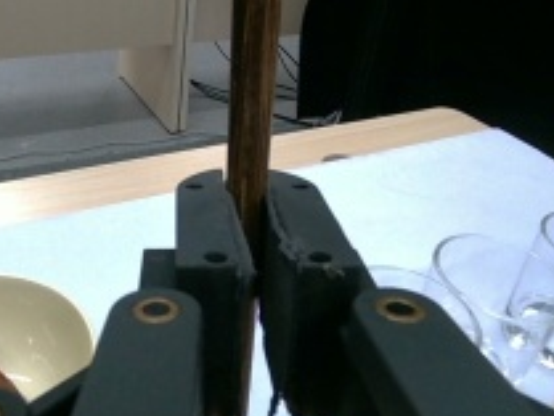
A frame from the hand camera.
Seen from the camera, point 160,104 lies at a depth of 2.04 m.
Relative to the camera, point 544,128 sits at a depth of 1.43 m.
Point 107,83 has a depth from the camera of 2.29 m.
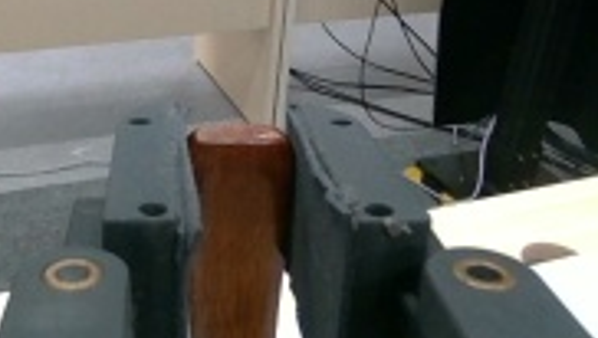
Seen from the camera, point 494,113 lies at a depth of 1.77 m.
Relative to the camera, point 1,109 sits at a depth of 1.96 m.
Point 471,274 has a depth from the camera of 0.07 m.
